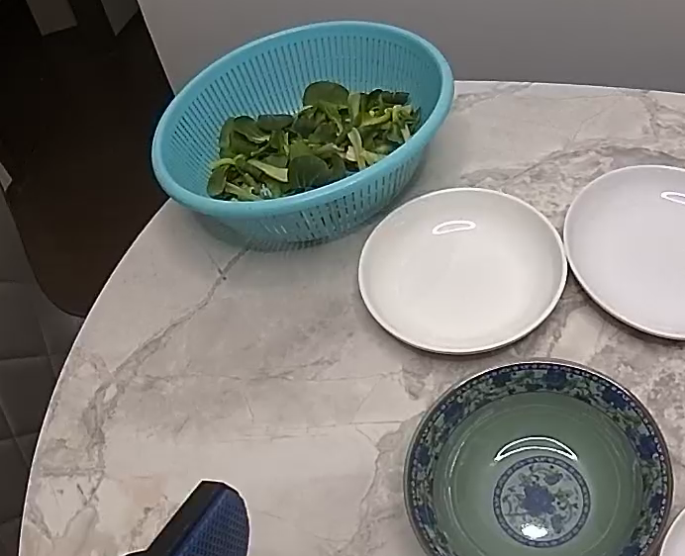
Q: Need depth of the spot at 461,212 from the camera. Reply in plain English.
A: Somewhere near 51.4 cm.
Q: Estimate the camera's range to the spot at 489,305. Reply in plain English.
A: It's about 45.3 cm away.
Q: What is the depth value of the spot at 343,297? Reply in plain English.
A: It's 48.6 cm away.
Q: What distance is there between the spot at 461,212 and the spot at 283,156? Reply in plain English.
A: I'd say 17.3 cm.
Q: Please report the distance between the lens and the spot at 394,193. Reply in plain English.
A: I'd estimate 50.8 cm.
Q: Estimate depth: the spot at 283,156. Reply in plain English.
A: The spot at 283,156 sits about 55.8 cm away.
